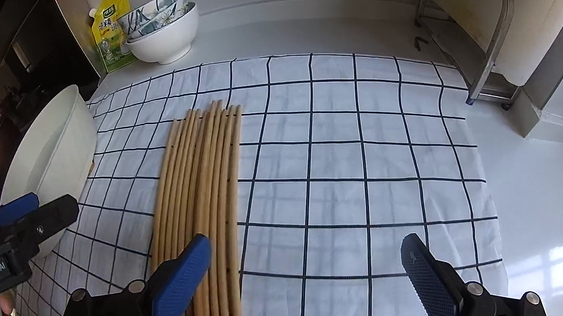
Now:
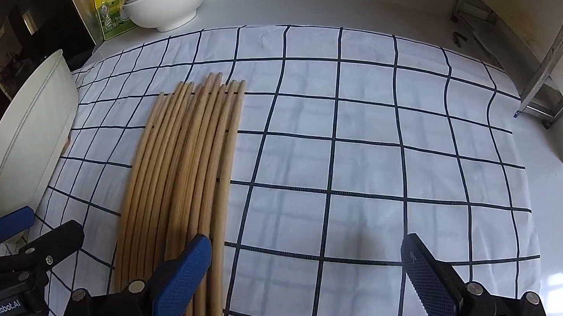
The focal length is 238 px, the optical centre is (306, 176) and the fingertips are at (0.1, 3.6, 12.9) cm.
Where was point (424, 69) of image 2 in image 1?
[378, 79]
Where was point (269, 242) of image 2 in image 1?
[269, 219]
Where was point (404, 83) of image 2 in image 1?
[366, 91]
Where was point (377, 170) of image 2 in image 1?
[343, 161]
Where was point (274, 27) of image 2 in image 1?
[259, 59]
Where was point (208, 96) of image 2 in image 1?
[214, 119]
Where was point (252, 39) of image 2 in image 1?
[242, 70]
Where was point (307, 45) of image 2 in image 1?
[285, 72]
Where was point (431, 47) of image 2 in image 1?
[385, 59]
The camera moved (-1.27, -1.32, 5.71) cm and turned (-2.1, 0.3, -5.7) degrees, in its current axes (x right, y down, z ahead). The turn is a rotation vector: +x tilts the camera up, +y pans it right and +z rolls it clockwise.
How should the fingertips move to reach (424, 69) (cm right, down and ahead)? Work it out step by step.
Match in image 1: (378, 79)
Lens distortion: too large to triangulate
Depth ≈ 16.5 cm
Right of the camera ≈ 9.7 cm
Down from the camera ≈ -8.9 cm
Offset = (right, down, depth) - fingertips = (9.7, -8.9, 16.5) - (0.1, 3.6, 12.9) = (9.6, -12.5, 3.6) cm
If I closed now, would that point be between the fingertips? no
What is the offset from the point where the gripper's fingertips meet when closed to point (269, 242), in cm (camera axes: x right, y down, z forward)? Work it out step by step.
Match in image 1: (269, 219)
Lens distortion: small
Corrected for the turn = (269, 219) rotated by (2.1, -0.3, 5.7) degrees = (264, 206)
Disparity in y = 206 - 242 = -36 px
Pixels from centre = 206 - 176 = 30 px
Depth = (focal length * move down - pixels from centre * move ahead) / disparity = (238 * (-1.32) - 30 * 5.71) / (-36) = (-314.16 - 171.3) / (-36) = -485.46 / (-36) = 13.5 cm
Right of the camera ≈ -2.1 cm
Down from the camera ≈ 3.9 cm
Offset = (right, down, depth) - fingertips = (-2.1, 3.9, 13.5) - (0.1, 3.6, 12.9) = (-2.2, 0.3, 0.6) cm
If I closed now, would that point be between the fingertips? maybe
